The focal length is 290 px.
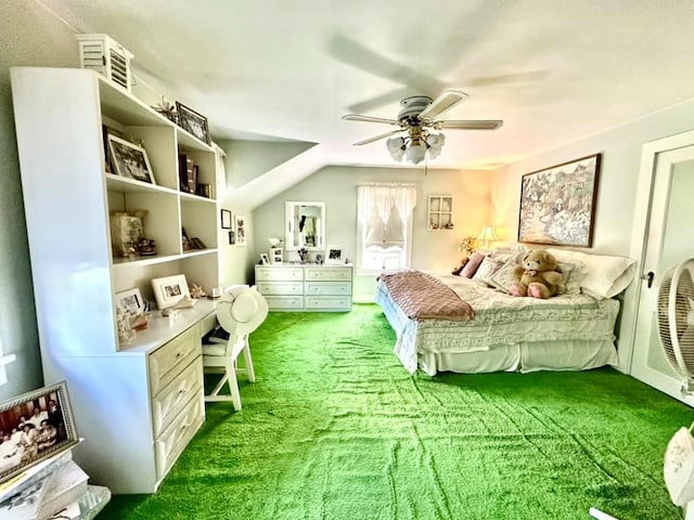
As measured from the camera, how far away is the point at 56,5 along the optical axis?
1296mm

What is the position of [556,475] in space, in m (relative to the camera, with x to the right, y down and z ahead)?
(1.10, 1.13, 1.54)

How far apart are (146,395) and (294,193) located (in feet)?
12.1

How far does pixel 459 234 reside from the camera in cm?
491

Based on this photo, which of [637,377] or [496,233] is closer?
[637,377]

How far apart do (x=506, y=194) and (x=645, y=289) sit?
7.61 feet

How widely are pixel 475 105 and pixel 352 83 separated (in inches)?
40.7

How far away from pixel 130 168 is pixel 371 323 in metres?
3.06

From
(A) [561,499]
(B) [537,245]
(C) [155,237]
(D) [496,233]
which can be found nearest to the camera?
(A) [561,499]

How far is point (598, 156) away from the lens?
2.91m

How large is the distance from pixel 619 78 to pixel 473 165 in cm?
271

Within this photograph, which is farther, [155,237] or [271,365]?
[271,365]

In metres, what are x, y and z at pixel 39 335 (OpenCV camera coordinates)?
(-1.32, 0.32, 1.26)

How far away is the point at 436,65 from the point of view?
169 cm

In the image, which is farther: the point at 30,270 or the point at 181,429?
the point at 181,429

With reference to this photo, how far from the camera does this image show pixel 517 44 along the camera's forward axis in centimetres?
148

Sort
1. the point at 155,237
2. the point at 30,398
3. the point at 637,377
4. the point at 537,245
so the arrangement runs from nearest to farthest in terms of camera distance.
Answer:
the point at 30,398 → the point at 155,237 → the point at 637,377 → the point at 537,245

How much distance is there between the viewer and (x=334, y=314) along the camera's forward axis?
14.0ft

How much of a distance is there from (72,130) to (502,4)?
1812mm

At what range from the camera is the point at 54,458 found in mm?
1122

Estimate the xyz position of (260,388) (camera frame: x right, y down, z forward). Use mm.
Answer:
(-676, 1007, 2311)

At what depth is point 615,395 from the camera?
7.43 ft

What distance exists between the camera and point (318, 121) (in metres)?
2.65
